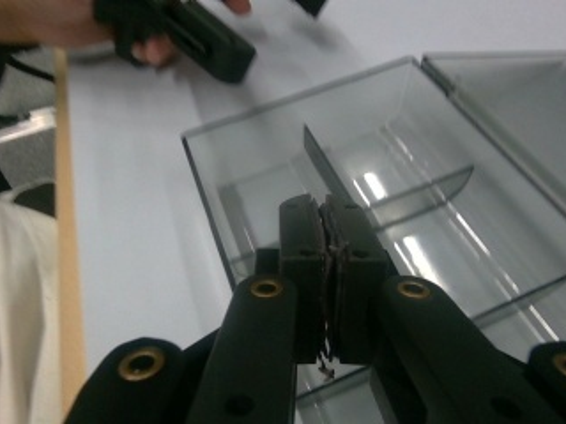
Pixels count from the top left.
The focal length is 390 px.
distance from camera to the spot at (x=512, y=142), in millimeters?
about 214 millimetres

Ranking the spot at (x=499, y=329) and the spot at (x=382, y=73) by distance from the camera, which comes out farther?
the spot at (x=382, y=73)

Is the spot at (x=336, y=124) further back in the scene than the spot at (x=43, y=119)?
no

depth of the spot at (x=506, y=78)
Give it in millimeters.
about 242 millimetres

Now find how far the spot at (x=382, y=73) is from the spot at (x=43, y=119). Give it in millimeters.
about 1337 millimetres

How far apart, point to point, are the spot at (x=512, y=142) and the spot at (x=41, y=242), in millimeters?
about 289 millimetres

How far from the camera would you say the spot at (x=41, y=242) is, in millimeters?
about 241 millimetres

